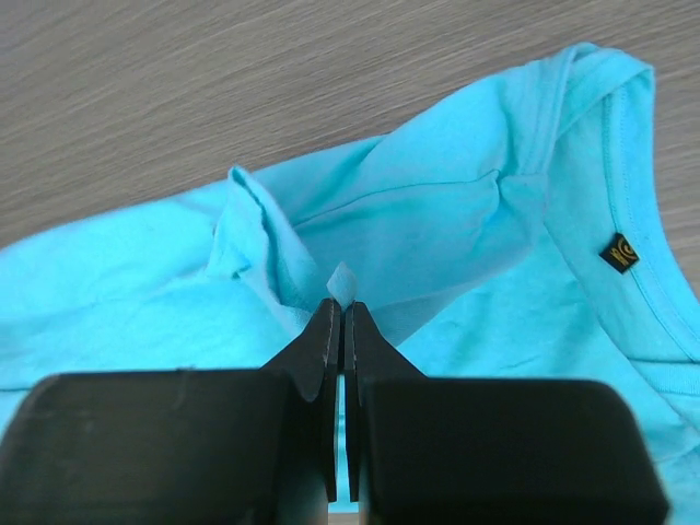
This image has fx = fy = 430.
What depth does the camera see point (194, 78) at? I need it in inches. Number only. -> 12.6
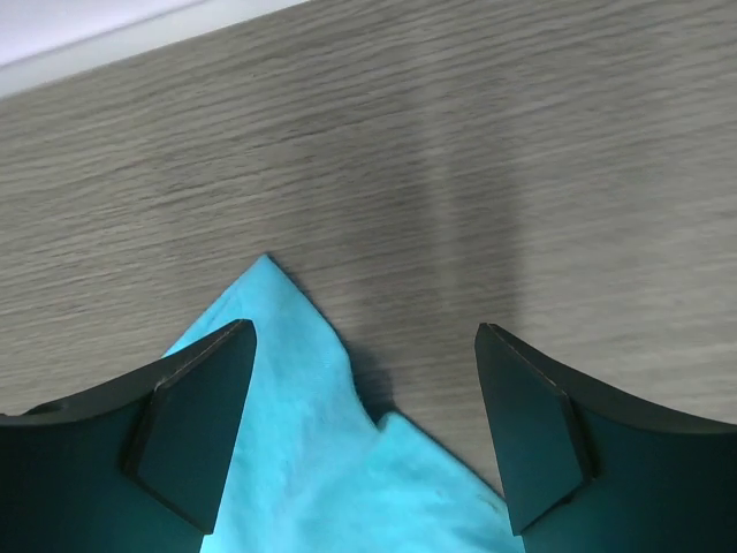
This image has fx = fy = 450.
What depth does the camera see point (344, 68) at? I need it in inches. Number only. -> 6.6
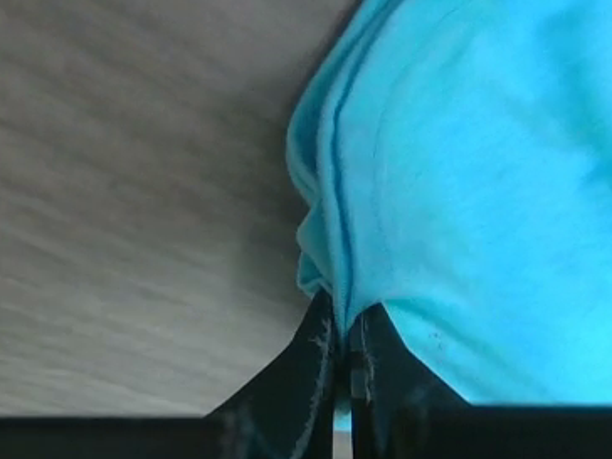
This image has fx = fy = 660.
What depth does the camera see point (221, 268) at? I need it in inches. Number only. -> 6.6
